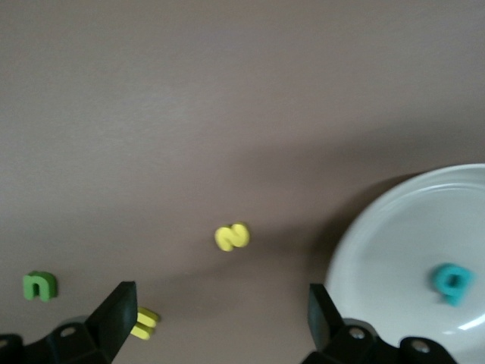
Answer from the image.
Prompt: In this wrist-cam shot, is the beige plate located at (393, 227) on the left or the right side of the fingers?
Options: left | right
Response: right

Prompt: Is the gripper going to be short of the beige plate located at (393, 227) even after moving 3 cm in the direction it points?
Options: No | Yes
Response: Yes

